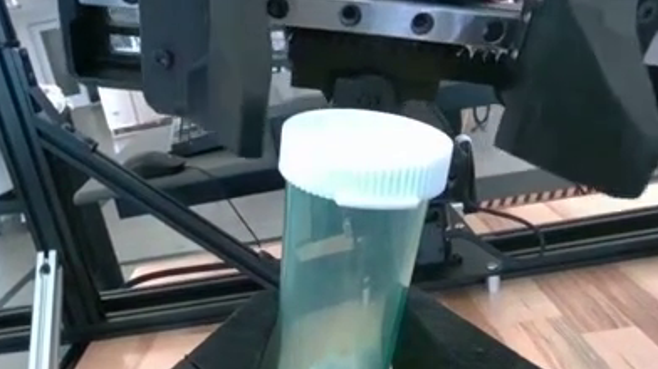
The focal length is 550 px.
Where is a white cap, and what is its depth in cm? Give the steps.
Location: (366, 158)
Endpoints: (281, 151), (448, 167)
Size in the image = sqrt((448 - 281)^2 + (167 - 151)^2) = 168 px
Physical size ≈ 2.6 cm
Depth = focal length * physical size / size in the image = 550 * 2.6 / 168 = 8.5 cm
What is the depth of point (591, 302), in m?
0.474
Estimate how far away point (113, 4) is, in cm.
15.4
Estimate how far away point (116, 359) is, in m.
0.532
